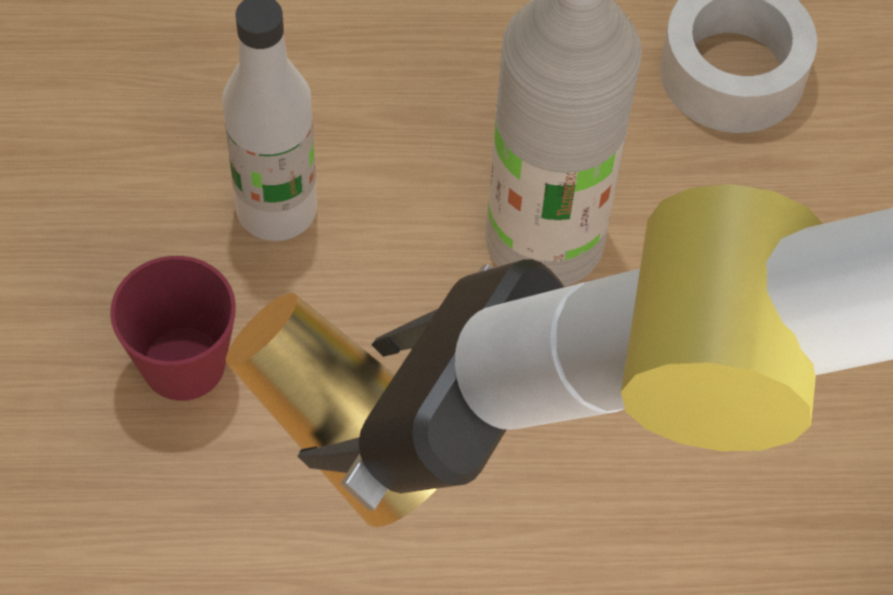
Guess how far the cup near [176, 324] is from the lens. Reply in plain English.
In this image, the depth of the cup near [176, 324] is roughly 1.37 meters.
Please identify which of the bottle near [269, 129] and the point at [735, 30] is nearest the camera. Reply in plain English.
Looking at the bottle near [269, 129] and the point at [735, 30], the camera sits closer to the bottle near [269, 129].
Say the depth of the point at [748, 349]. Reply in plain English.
Seen from the camera, the point at [748, 349] lies at a depth of 0.70 meters.
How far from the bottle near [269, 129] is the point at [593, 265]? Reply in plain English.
distance from the point at [593, 265] to the bottle near [269, 129] is roughly 0.27 meters
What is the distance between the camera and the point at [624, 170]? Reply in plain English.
The camera sees the point at [624, 170] at a depth of 1.46 meters.
